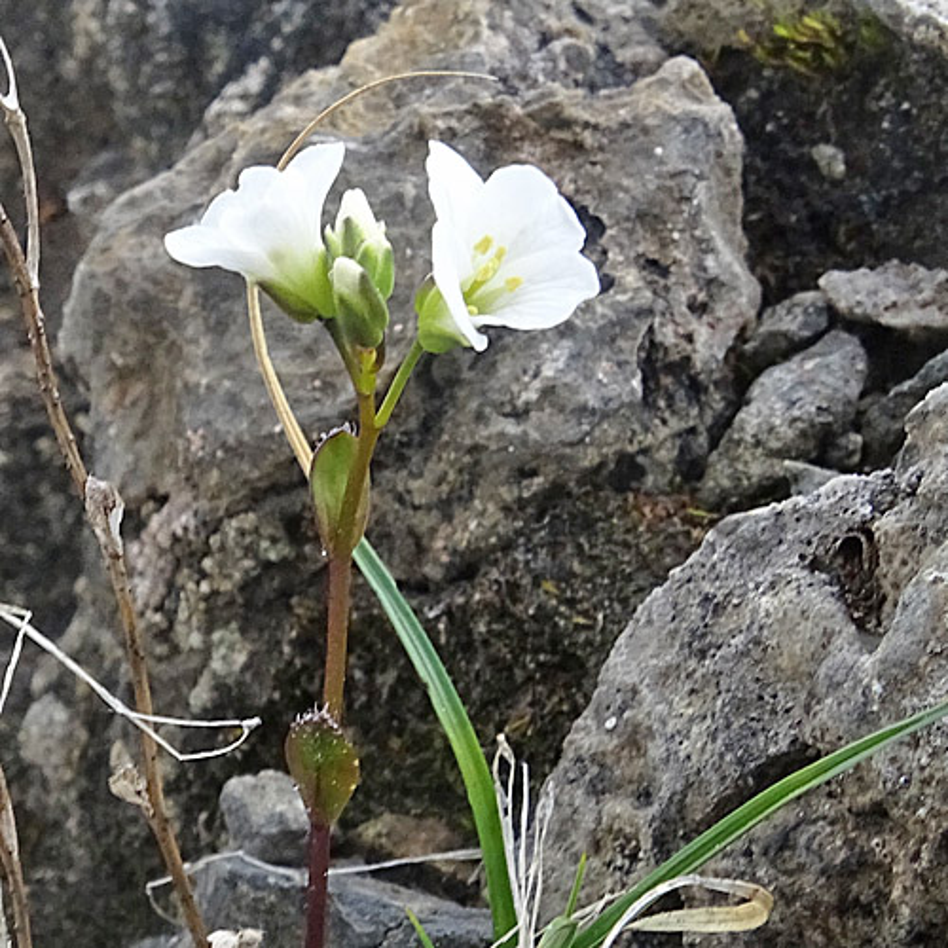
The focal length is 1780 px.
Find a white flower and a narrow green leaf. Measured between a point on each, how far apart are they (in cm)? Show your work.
White flower: pixel (499, 253), depth ≈ 10.2 cm
Narrow green leaf: pixel (452, 730), depth ≈ 11.8 cm
Offset across the image ≈ 3.0 cm
Depth offset = 11.8 − 10.2 = 1.6 cm
Straight-line distance = √(offset across the image² + depth offset²) = √(3.0² + 1.6²) = 3.4 cm
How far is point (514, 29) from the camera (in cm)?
17.2
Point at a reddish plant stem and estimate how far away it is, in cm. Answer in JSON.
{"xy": [336, 634], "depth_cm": 10.3}
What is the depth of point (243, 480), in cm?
15.2
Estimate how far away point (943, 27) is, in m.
0.156
